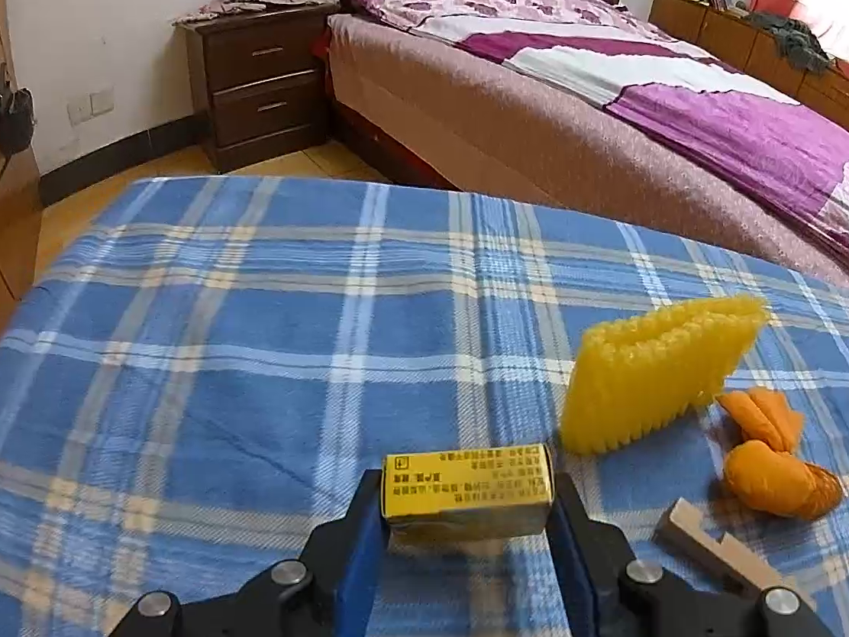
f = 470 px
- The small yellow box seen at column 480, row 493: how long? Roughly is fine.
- roughly 4 centimetres
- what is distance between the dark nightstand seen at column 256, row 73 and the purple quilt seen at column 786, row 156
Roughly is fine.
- roughly 140 centimetres
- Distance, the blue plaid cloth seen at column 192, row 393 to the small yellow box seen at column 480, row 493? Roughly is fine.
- roughly 12 centimetres
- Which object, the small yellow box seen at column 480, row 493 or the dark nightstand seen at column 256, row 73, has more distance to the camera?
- the dark nightstand
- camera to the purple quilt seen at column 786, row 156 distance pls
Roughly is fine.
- roughly 61 centimetres
